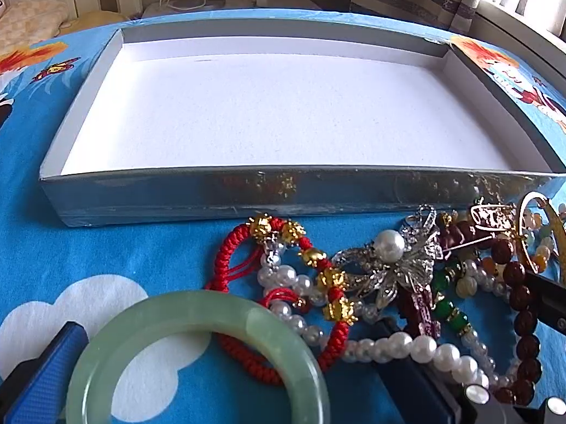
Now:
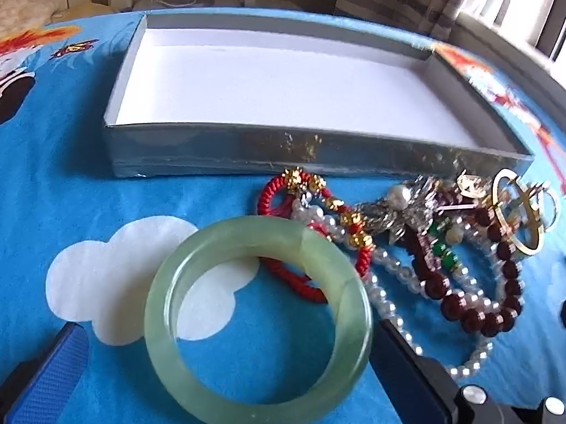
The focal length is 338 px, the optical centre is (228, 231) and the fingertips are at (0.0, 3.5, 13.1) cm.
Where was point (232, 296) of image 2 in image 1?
[175, 376]
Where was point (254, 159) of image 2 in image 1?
[215, 204]
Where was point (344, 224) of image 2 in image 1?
[322, 287]
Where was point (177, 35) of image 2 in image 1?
[157, 48]
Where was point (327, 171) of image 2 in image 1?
[308, 212]
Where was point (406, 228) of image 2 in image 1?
[398, 288]
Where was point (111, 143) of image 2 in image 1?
[51, 195]
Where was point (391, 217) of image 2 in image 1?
[380, 274]
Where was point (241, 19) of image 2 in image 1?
[232, 24]
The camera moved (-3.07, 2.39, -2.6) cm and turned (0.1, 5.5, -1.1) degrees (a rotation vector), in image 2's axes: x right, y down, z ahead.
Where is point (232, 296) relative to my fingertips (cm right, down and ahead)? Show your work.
Same point in image 1: (175, 376)
Lens distortion: large, but it has little effect on this depth
Corrected for the turn = (175, 376) rotated by (-0.1, -5.5, 1.1) degrees = (138, 378)
Parallax in x = 138 - 232 = -94 px
Pixels from centre = 138 - 228 = -90 px
Depth = (focal length · move right - pixels from centre · move ahead) / parallax = (338 · (-3.07) - (-90) · (-2.6)) / (-94) = (-1037.66 - 234) / (-94) = -1271.66 / (-94) = 13.5 cm
Right of the camera = (x - centre x) · depth / focal length = (232 - 228) · 13.5 / 338 = 0.2 cm
Down from the camera = (y - centre y) · depth / focal length = (296 - 231) · 13.5 / 338 = 2.6 cm
Offset = (right, down, depth) - fingertips = (0.2, 2.6, 13.5) - (0.0, 3.5, 13.1) = (0.2, -0.9, 0.4) cm
Between the fingers? maybe
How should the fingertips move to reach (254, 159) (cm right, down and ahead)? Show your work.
Same point in image 1: (215, 204)
Lens distortion: small
Corrected for the turn = (215, 204) rotated by (-0.1, -5.5, 1.1) degrees = (183, 204)
Parallax in x = 183 - 254 = -71 px
Pixels from centre = 183 - 228 = -45 px
Depth = (focal length · move right - pixels from centre · move ahead) / parallax = (338 · (-3.07) - (-45) · (-2.6)) / (-71) = (-1037.66 - 117) / (-71) = -1154.66 / (-71) = 16.3 cm
Right of the camera = (x - centre x) · depth / focal length = (254 - 228) · 16.3 / 338 = 1.3 cm
Down from the camera = (y - centre y) · depth / focal length = (159 - 231) · 16.3 / 338 = -3.5 cm
Offset = (right, down, depth) - fingertips = (1.3, -3.5, 16.3) - (0.0, 3.5, 13.1) = (1.3, -7.0, 3.2) cm
Between the fingers? no
